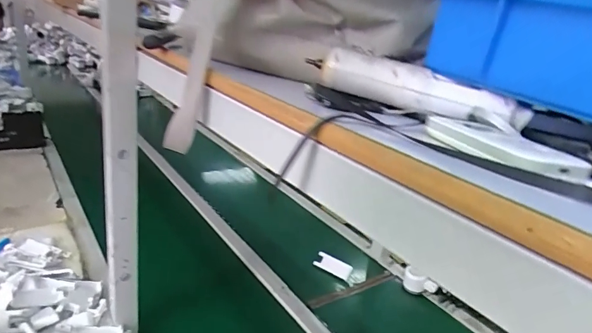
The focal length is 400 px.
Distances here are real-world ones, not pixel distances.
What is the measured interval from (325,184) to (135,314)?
605mm

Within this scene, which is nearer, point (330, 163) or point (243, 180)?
point (330, 163)

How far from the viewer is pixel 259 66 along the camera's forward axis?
45.4 centimetres

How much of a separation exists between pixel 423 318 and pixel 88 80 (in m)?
2.262

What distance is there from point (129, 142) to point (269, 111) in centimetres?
37.3

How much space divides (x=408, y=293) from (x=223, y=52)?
0.799m

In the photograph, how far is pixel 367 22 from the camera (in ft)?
1.311

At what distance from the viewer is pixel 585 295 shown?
0.154 metres

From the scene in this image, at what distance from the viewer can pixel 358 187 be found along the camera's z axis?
0.242 m

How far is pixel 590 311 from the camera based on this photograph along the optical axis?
0.154 metres

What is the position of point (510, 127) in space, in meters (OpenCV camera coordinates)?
(0.164, -0.030, 0.305)

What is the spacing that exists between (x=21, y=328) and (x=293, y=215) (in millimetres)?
995

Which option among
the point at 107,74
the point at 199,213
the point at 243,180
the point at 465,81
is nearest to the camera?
the point at 465,81

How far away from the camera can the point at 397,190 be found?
219 millimetres

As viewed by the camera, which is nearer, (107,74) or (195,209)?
(107,74)

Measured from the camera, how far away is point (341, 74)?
1.207 ft

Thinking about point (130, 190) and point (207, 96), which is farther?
point (130, 190)

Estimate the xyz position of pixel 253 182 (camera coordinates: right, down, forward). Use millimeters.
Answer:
(-187, 71, 1745)

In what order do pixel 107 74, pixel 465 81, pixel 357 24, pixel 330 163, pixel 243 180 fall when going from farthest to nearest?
pixel 243 180 → pixel 107 74 → pixel 357 24 → pixel 465 81 → pixel 330 163

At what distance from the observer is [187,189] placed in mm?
1288

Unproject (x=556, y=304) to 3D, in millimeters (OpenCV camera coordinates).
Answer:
(107, 57, 164)

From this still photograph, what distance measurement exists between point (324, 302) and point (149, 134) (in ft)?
6.070

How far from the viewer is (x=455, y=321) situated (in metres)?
0.936
